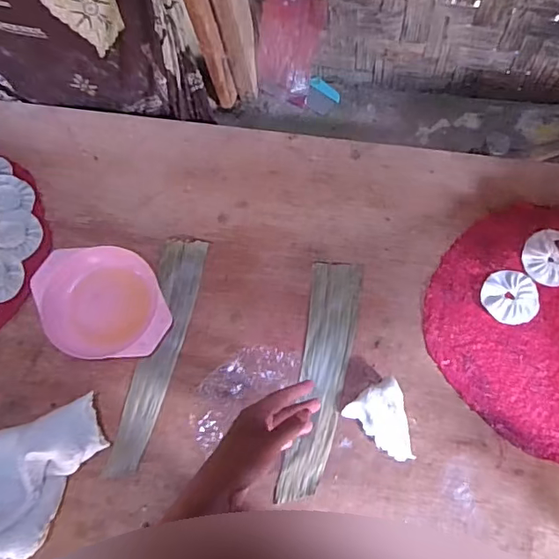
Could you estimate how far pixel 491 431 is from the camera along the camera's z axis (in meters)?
0.592

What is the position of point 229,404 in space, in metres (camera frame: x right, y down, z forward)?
(-0.059, 0.157, 0.633)

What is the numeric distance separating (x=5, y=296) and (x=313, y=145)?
0.473m

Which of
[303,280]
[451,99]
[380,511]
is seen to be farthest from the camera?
[451,99]

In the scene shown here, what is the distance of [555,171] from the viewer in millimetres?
681

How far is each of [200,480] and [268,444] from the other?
7.0 centimetres

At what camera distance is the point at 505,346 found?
620mm

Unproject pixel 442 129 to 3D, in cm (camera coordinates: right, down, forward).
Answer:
(27.7, -25.1, 81.4)

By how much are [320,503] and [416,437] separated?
0.453 feet

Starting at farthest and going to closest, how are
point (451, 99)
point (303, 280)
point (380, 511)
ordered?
point (451, 99), point (303, 280), point (380, 511)

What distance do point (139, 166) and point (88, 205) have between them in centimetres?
9.2

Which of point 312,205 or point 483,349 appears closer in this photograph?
point 483,349

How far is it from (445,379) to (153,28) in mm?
563

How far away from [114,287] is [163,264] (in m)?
0.071

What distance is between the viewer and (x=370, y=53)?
796mm

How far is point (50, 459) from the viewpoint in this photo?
1.936 feet

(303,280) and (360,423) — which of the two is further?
(303,280)

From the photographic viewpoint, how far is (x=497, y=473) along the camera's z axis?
0.578 metres

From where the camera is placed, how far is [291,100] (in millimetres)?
863

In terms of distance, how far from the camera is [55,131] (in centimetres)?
78.5

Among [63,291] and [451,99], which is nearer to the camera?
[63,291]

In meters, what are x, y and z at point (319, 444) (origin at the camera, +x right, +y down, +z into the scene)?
(0.051, 0.202, 0.609)

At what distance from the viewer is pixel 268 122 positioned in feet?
2.826
